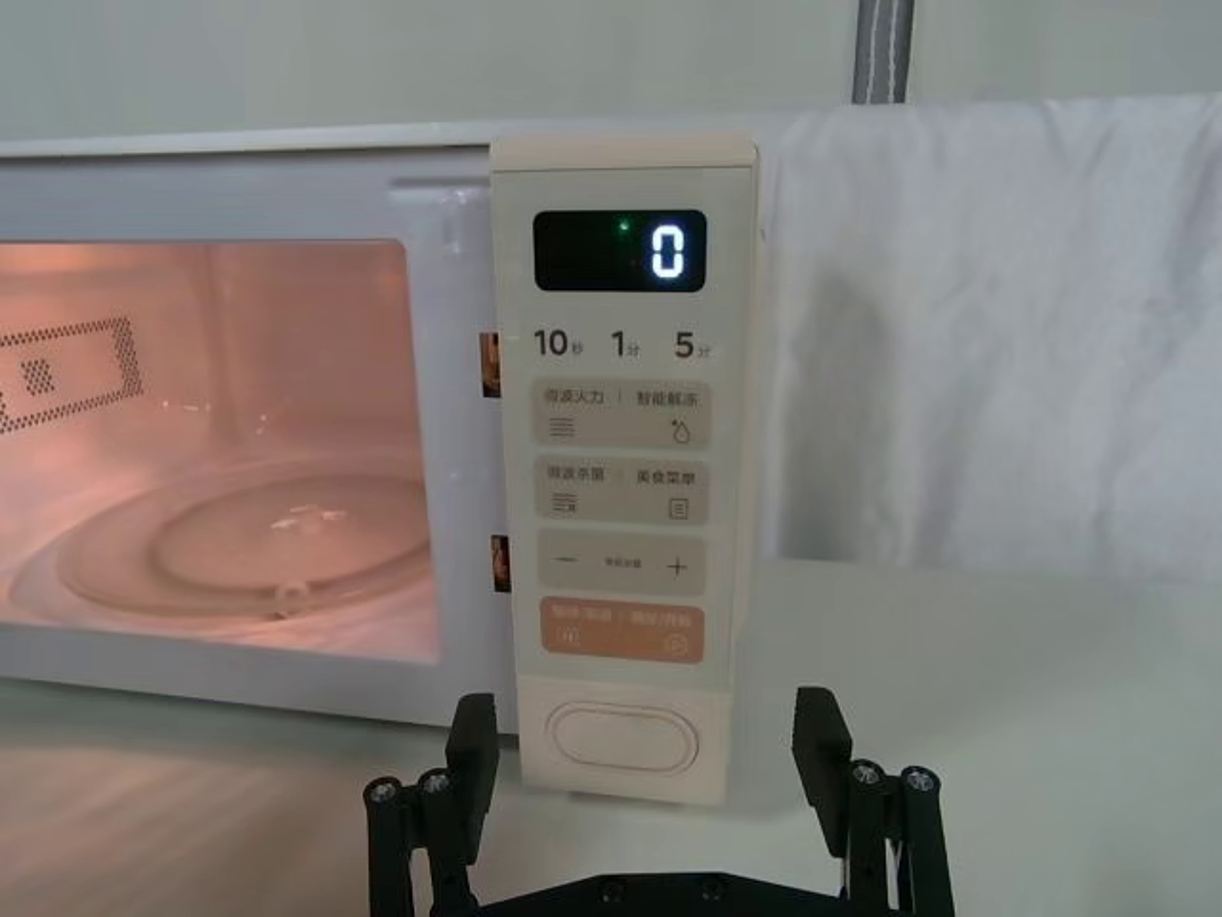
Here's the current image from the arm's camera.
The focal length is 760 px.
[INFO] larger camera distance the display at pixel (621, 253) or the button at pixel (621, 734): The button
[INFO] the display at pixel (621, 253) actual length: 5.2 centimetres
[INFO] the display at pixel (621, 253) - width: 2.3 centimetres
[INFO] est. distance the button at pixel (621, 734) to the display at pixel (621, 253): 17.5 centimetres
